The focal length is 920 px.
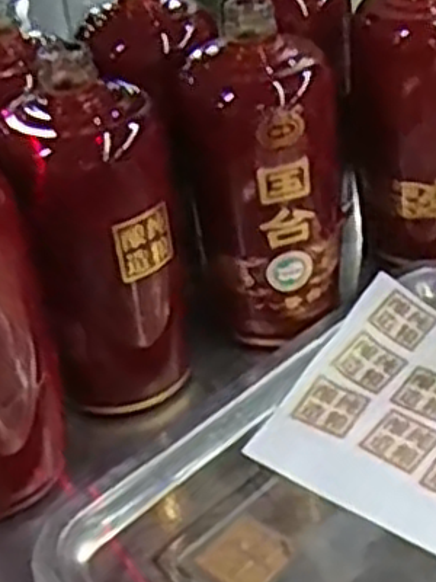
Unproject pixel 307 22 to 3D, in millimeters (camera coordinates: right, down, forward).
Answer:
(54, -163, 554)

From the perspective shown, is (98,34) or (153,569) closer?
(153,569)

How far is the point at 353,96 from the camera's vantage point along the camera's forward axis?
0.547 metres

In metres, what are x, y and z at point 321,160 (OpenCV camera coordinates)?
(0.054, -0.067, 0.472)

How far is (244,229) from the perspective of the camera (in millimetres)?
510

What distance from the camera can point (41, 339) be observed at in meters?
0.453

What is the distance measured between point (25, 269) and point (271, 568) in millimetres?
174

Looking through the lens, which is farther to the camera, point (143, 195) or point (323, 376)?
point (323, 376)

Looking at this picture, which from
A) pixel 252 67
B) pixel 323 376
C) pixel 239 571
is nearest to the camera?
pixel 239 571

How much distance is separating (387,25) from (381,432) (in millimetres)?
225

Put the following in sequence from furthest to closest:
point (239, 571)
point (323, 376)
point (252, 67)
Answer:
point (323, 376)
point (252, 67)
point (239, 571)

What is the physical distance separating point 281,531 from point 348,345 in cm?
12.4

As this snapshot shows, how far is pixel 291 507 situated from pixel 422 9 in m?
0.277

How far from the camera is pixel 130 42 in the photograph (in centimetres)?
52.3

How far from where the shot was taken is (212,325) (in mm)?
553

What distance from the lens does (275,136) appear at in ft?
1.456

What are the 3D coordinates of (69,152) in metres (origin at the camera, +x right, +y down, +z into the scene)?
(-0.067, -0.063, 0.422)

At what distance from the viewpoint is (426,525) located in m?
0.419

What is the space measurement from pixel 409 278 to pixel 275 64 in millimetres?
160

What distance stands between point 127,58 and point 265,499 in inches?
10.05

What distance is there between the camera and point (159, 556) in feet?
1.409

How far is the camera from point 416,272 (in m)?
0.539
